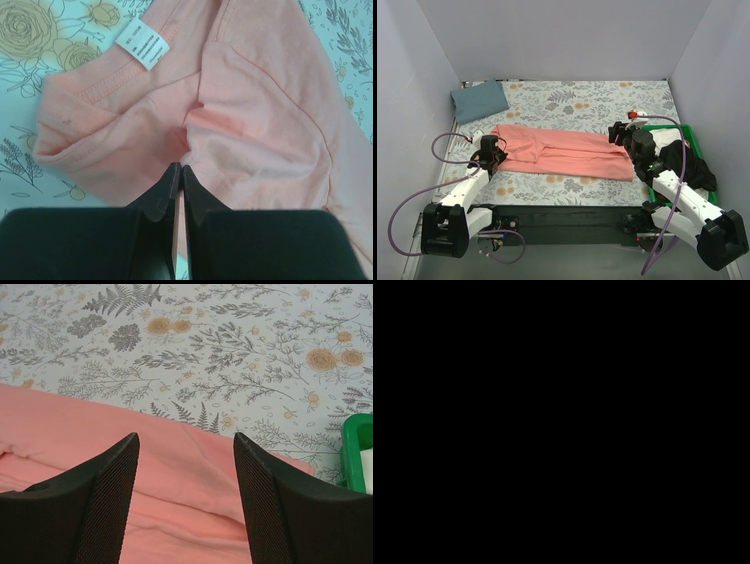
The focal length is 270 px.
How far apart sideways are the gripper tips and the green bin @ column 370, row 427, and in what direction? Give it in millimetres. Digits only. Count left as positive. -184
In this picture, how far from the camera is the green bin @ column 370, row 427? Give it in millimetres. Digits only. 264
